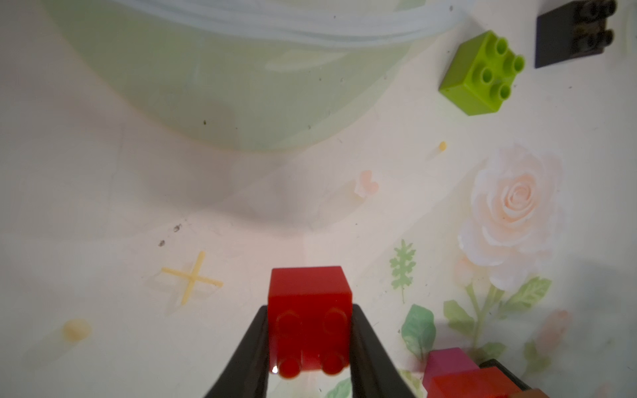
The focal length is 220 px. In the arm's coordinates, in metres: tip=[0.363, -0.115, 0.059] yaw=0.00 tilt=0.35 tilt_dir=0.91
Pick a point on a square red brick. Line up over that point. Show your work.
Square red brick: pixel (310, 299)
Going straight down, the gripper lands at: (312, 318)
Offset right in the image ≈ -0.004 m
Offset up in the image ≈ 0.019 m
Image right, in the arm's axes = (cos(yaw), sin(yaw)) = (cos(0.00), sin(0.00)) = (1.000, 0.000)
Image up, in the arm's axes = (-sin(yaw), cos(yaw)) = (0.000, 1.000)
Move = offset right * image right + offset up * image up = -0.004 * (1.000, 0.000) + 0.019 * (0.000, 1.000) = (-0.004, 0.019) m
Target = tip + move = (0.363, -0.115) + (-0.004, 0.019) = (0.359, -0.096) m
Length of the move = sqrt((-0.004)^2 + 0.019^2) = 0.019 m
Lined up before the move (within 0.02 m)? 0.019 < 0.02, so yes
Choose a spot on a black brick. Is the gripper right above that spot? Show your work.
Black brick: pixel (572, 34)
Going straight down, the gripper lands at: (312, 318)
Offset right in the image ≈ 0.179 m
Offset up in the image ≈ 0.132 m
Image right, in the arm's axes = (cos(yaw), sin(yaw)) = (cos(0.00), sin(0.00)) = (1.000, 0.000)
Image up, in the arm's axes = (-sin(yaw), cos(yaw)) = (0.000, 1.000)
Move = offset right * image right + offset up * image up = 0.179 * (1.000, 0.000) + 0.132 * (0.000, 1.000) = (0.179, 0.132) m
Target = tip + move = (0.363, -0.115) + (0.179, 0.132) = (0.542, 0.017) m
Length of the move = sqrt(0.179^2 + 0.132^2) = 0.222 m
Lined up (within 0.02 m)? 0.222 >= 0.02, so no
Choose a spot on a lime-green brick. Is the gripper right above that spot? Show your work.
Lime-green brick: pixel (482, 77)
Going straight down, the gripper lands at: (312, 318)
Offset right in the image ≈ 0.113 m
Offset up in the image ≈ 0.105 m
Image right, in the arm's axes = (cos(yaw), sin(yaw)) = (cos(0.00), sin(0.00)) = (1.000, 0.000)
Image up, in the arm's axes = (-sin(yaw), cos(yaw)) = (0.000, 1.000)
Move = offset right * image right + offset up * image up = 0.113 * (1.000, 0.000) + 0.105 * (0.000, 1.000) = (0.113, 0.105) m
Target = tip + move = (0.363, -0.115) + (0.113, 0.105) = (0.476, -0.010) m
Length of the move = sqrt(0.113^2 + 0.105^2) = 0.154 m
Lined up (within 0.02 m)? 0.154 >= 0.02, so no
